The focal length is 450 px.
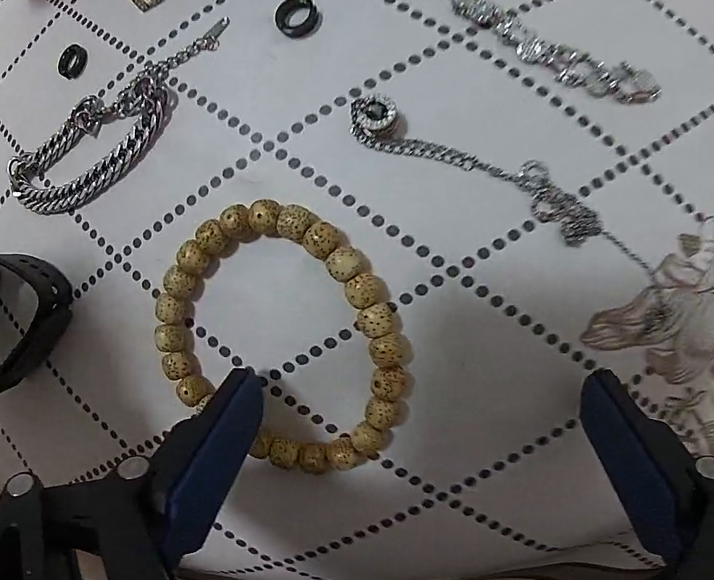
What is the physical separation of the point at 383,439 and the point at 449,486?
0.025 meters

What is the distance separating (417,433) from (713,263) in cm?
10.5

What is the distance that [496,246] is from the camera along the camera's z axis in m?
0.117

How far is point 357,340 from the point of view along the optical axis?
125 mm

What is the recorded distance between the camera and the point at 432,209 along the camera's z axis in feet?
0.389

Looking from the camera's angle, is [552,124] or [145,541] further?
[552,124]

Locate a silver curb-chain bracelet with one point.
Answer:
(90, 153)

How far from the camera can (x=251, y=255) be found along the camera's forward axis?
12.7cm

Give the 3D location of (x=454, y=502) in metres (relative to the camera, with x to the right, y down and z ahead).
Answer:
(0.028, 0.067, 0.126)

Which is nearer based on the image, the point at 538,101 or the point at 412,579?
the point at 538,101

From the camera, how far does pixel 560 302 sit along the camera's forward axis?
0.377 feet

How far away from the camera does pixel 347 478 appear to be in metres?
0.129

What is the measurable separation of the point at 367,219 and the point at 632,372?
0.295 ft

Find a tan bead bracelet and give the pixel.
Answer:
[384, 334]

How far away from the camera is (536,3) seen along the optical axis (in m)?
0.108

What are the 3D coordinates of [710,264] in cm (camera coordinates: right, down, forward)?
(10.8, -0.6, 10.6)

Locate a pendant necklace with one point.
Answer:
(380,113)

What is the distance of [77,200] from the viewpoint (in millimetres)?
134

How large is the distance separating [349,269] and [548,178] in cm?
6.0

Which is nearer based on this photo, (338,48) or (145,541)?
(145,541)

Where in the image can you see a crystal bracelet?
[518, 30]
